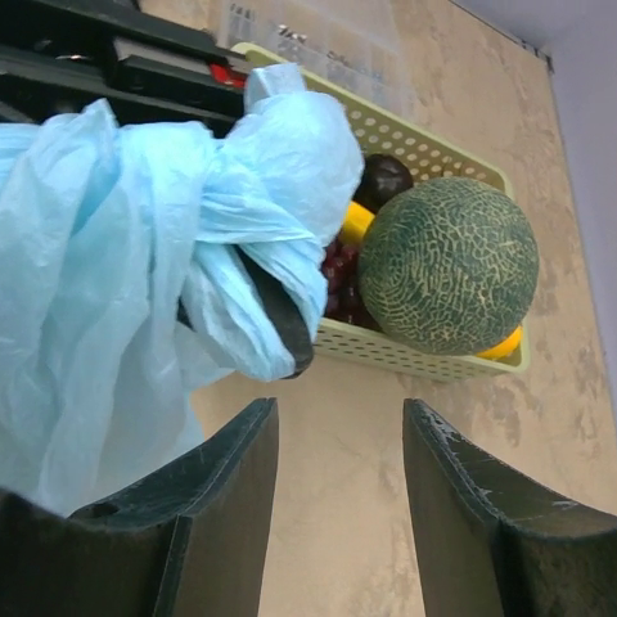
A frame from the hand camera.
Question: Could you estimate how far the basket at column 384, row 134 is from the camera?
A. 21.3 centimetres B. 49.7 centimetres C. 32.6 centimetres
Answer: B. 49.7 centimetres

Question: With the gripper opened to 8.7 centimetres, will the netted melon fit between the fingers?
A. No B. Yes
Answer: A. No

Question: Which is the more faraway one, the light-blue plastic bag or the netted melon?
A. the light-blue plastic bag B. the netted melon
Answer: B. the netted melon

